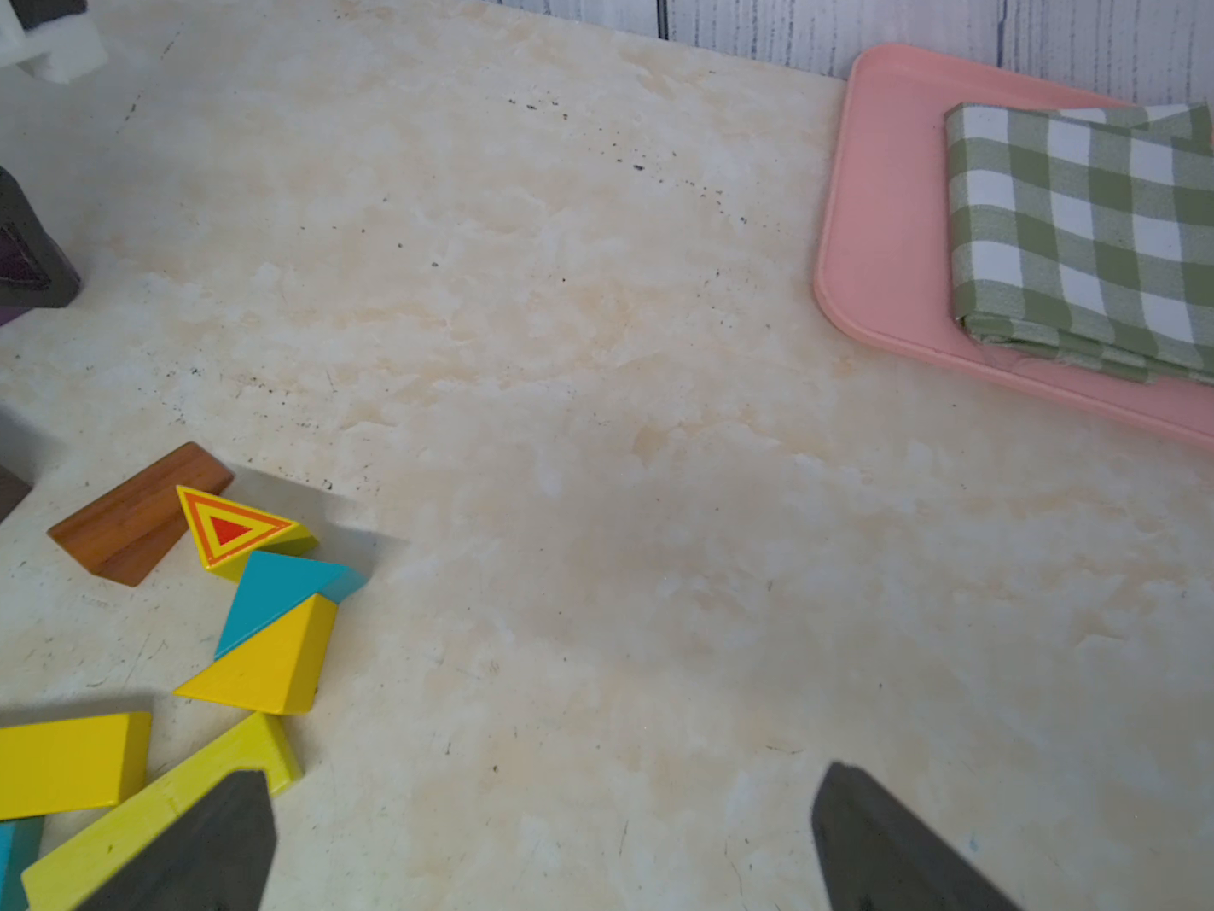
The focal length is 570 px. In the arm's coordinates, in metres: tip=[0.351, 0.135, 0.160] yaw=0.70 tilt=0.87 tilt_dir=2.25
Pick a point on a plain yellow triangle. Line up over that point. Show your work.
Plain yellow triangle: at (267, 676)
Where the gripper would land: (542, 746)
Error right in the image ≈ -0.103 m
Error up in the image ≈ 0.021 m
Image right, in the arm's axes = (cos(yaw), sin(yaw)) = (cos(0.70), sin(0.70)) = (0.765, 0.644)
Image up, in the arm's axes = (-sin(yaw), cos(yaw)) = (-0.644, 0.765)
Move = error right × image right + error up × image up = -0.103 × (0.765, 0.644) + 0.021 × (-0.644, 0.765) = (-0.092, -0.050) m
Goal = tip + move = (0.351, 0.135) + (-0.092, -0.050) = (0.259, 0.085) m
Distance to move = √((-0.092)² + (-0.050)²) = 0.105 m
Lined up to begin with (within 0.02 m)? 0.105 ≥ 0.02, so no
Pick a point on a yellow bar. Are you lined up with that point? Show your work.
Yellow bar: at (57, 766)
Where the gripper would land: (542, 746)
Error right in the image ≈ -0.180 m
Error up in the image ≈ -0.008 m
Image right, in the arm's axes = (cos(yaw), sin(yaw)) = (cos(0.70), sin(0.70)) = (0.765, 0.644)
Image up, in the arm's axes = (-sin(yaw), cos(yaw)) = (-0.644, 0.765)
Move = error right × image right + error up × image up = -0.180 × (0.765, 0.644) + (-0.008) × (-0.644, 0.765) = (-0.133, -0.122) m
Goal = tip + move = (0.351, 0.135) + (-0.133, -0.122) = (0.218, 0.013) m
Distance to move = √((-0.133)² + (-0.122)²) = 0.180 m
Lined up (within 0.02 m)? 0.180 ≥ 0.02, so no
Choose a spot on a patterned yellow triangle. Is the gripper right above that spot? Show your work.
Patterned yellow triangle: at (233, 527)
Where the gripper would land: (542, 746)
Error right in the image ≈ -0.125 m
Error up in the image ≈ 0.073 m
Image right, in the arm's axes = (cos(yaw), sin(yaw)) = (cos(0.70), sin(0.70)) = (0.765, 0.644)
Image up, in the arm's axes = (-sin(yaw), cos(yaw)) = (-0.644, 0.765)
Move = error right × image right + error up × image up = -0.125 × (0.765, 0.644) + 0.073 × (-0.644, 0.765) = (-0.143, -0.025) m
Goal = tip + move = (0.351, 0.135) + (-0.143, -0.025) = (0.208, 0.110) m
Distance to move = √((-0.143)² + (-0.025)²) = 0.145 m
Lined up (within 0.02 m)? 0.145 ≥ 0.02, so no
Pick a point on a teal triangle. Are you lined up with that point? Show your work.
Teal triangle: at (284, 581)
Where the gripper would land: (542, 746)
Error right in the image ≈ -0.101 m
Error up in the image ≈ 0.054 m
Image right, in the arm's axes = (cos(yaw), sin(yaw)) = (cos(0.70), sin(0.70)) = (0.765, 0.644)
Image up, in the arm's axes = (-sin(yaw), cos(yaw)) = (-0.644, 0.765)
Move = error right × image right + error up × image up = -0.101 × (0.765, 0.644) + 0.054 × (-0.644, 0.765) = (-0.112, -0.024) m
Goal = tip + move = (0.351, 0.135) + (-0.112, -0.024) = (0.239, 0.111) m
Distance to move = √((-0.112)² + (-0.024)²) = 0.115 m
Lined up (within 0.02 m)? 0.115 ≥ 0.02, so no
